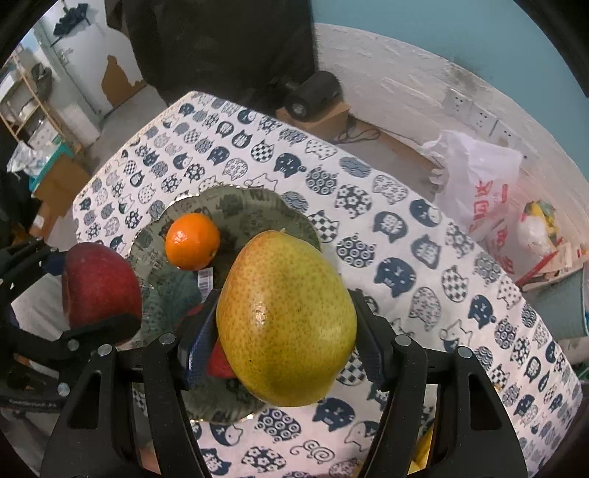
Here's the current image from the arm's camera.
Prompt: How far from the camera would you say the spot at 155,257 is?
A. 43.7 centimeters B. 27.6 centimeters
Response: B

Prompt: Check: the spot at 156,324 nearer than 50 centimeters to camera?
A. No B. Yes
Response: B

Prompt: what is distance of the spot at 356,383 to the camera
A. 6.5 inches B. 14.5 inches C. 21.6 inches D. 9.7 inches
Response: A

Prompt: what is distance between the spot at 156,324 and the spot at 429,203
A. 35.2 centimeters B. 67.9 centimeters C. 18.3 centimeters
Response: A

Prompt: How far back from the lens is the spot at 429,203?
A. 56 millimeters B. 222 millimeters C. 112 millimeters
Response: B

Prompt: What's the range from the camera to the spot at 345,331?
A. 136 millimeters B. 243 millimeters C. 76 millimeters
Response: C

